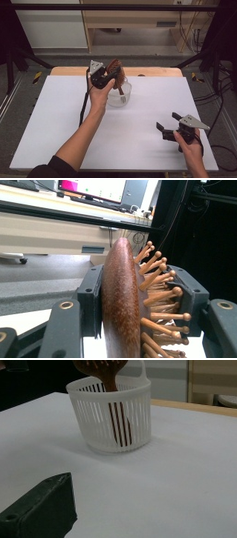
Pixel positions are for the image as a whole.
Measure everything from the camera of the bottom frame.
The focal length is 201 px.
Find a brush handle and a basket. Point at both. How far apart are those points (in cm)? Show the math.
Brush handle: at (109, 376), depth ~ 29.0 cm
Basket: at (113, 422), depth ~ 28.3 cm
Offset in the image plane ~ 7.0 cm
Depth offset = 29.0 - 28.3 = 0.7 cm
Straight-line distance = sqrt(offset in the image plane**2 + depth offset**2) = sqrt(7.0**2 + 0.7**2) = 7.0 cm
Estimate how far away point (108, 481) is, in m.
0.27
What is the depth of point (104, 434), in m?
0.29
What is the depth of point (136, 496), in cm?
24.1
